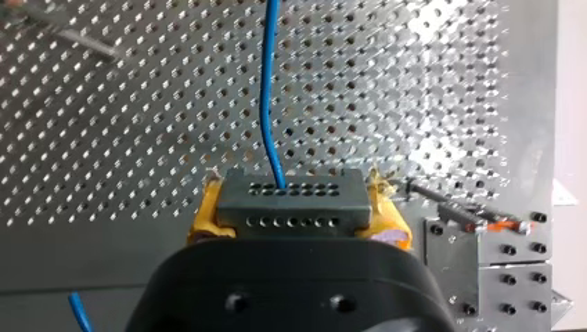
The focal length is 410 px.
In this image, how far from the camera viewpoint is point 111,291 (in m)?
0.41

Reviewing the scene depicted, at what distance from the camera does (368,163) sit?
1.306 feet

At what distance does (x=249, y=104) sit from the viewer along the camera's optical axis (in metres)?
0.39

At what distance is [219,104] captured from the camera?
390 millimetres

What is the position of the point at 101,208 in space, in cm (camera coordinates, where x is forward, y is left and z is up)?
(40.2, 18.4, -3.6)

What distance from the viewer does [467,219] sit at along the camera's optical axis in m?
0.25

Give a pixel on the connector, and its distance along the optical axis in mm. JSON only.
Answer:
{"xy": [291, 198], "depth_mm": 119}

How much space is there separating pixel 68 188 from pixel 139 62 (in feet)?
0.45

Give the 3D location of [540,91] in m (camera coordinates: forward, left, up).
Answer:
(0.391, -0.234, 0.074)

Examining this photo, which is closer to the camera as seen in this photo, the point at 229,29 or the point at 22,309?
the point at 229,29

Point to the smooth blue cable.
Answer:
[267, 104]

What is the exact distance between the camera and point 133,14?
0.38 meters

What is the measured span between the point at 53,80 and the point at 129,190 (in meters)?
0.12

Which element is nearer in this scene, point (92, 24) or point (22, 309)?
point (92, 24)

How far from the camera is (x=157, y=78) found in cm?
38.7

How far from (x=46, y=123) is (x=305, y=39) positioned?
0.26 meters

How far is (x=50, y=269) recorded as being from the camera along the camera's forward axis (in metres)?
0.41

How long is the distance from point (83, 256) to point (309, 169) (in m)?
0.23
